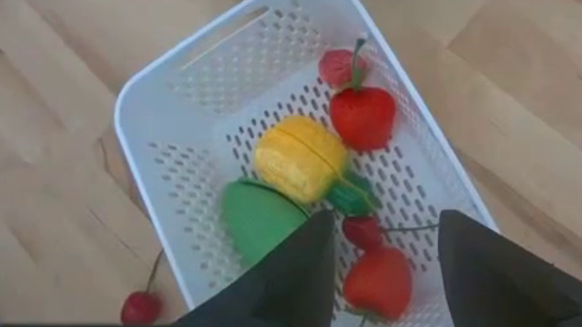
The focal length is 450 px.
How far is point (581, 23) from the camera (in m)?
0.28
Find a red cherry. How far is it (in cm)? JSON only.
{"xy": [140, 310], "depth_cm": 31.2}
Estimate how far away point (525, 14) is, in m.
0.29
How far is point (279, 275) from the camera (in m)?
0.07
